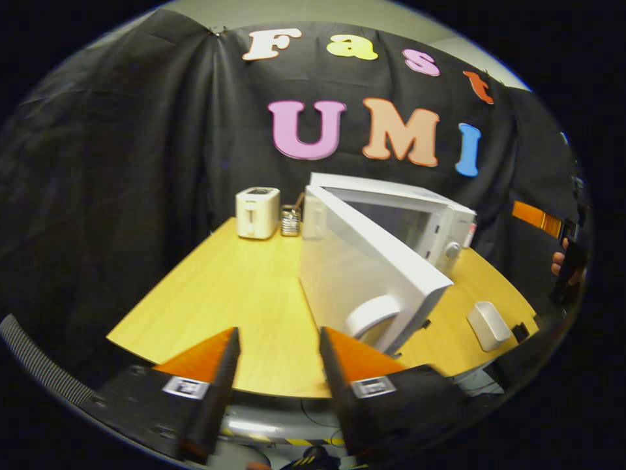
Question: Estimate the distance between the camera and the yellow wooden bench at 227,287. I need it in millimeters. Roughly is fine. Write numbers in words.
Answer: four hundred fourteen millimetres

Question: From this vantage point, how far off is the small white toaster at 257,213, in millimeters? Roughly is fine. Write numbers in words.
Answer: six hundred seventeen millimetres

Question: Please report the distance between the lens and the spot at 141,113. I need it in millimeters. Roughly is fine. Write numbers in words.
Answer: three hundred fifty-five millimetres

Question: Estimate the camera's range to the spot at 455,239. I need it in millimeters. Roughly is fine. Write numbers in words.
Answer: four hundred seventeen millimetres

Question: How far is the yellow wooden bench at 227,287 away from the small white toaster at 257,213, in millimeters? Roughly is fine. Write numbers in words.
Answer: two hundred ninety-one millimetres

Question: Camera-to-spot at 211,180 range, in millimeters? Roughly is fine. Write numbers in words.
Answer: seven hundred eighty-seven millimetres

Question: How much distance separates the camera from the spot at 409,237, in millimeters? Roughly is fine. Write numbers in words.
Answer: five hundred thirty-one millimetres

Question: How far does the spot at 409,237 sit from the spot at 160,150, in millimeters? Roughly is fine. Write numbers in words.
Answer: eight hundred four millimetres

